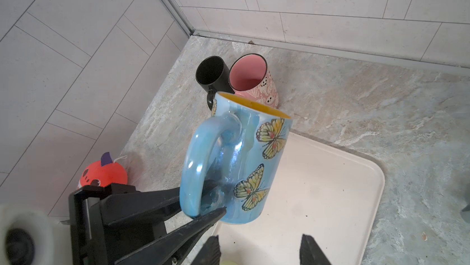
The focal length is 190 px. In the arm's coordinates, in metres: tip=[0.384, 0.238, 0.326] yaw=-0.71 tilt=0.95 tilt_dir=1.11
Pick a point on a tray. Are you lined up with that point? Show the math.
Tray: pixel (335, 191)
Where the gripper would land if it went straight down: (309, 236)
Gap right in the picture: about 0.058 m
Gap up in the picture: about 0.075 m
Picture right, in the arm's axes = (cos(yaw), sin(yaw)) = (cos(-0.71), sin(-0.71)) = (0.758, -0.652)
Picture up, in the arm's axes = (-sin(yaw), cos(yaw)) = (0.652, 0.758)
Move = gap right * picture right + gap up * picture up = 0.058 * (0.758, -0.652) + 0.075 * (0.652, 0.758) = (0.093, 0.019) m
Target = tip + move = (0.384, 0.238) + (0.093, 0.019) = (0.477, 0.257) m
Distance to move = sqrt(0.093^2 + 0.019^2) = 0.095 m
Lined up (within 0.02 m)? 0.095 >= 0.02, so no
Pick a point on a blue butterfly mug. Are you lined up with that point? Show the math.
Blue butterfly mug: pixel (253, 162)
Where the gripper would land if it went straight down: (309, 236)
Gap right in the picture: about -0.019 m
Gap up in the picture: about 0.057 m
Picture right, in the arm's axes = (cos(yaw), sin(yaw)) = (cos(-0.71), sin(-0.71)) = (0.758, -0.652)
Picture up, in the arm's axes = (-sin(yaw), cos(yaw)) = (0.652, 0.758)
Move = gap right * picture right + gap up * picture up = -0.019 * (0.758, -0.652) + 0.057 * (0.652, 0.758) = (0.023, 0.056) m
Target = tip + move = (0.384, 0.238) + (0.023, 0.056) = (0.407, 0.294) m
Distance to move = sqrt(0.023^2 + 0.056^2) = 0.061 m
Lined up (within 0.02 m)? 0.061 >= 0.02, so no
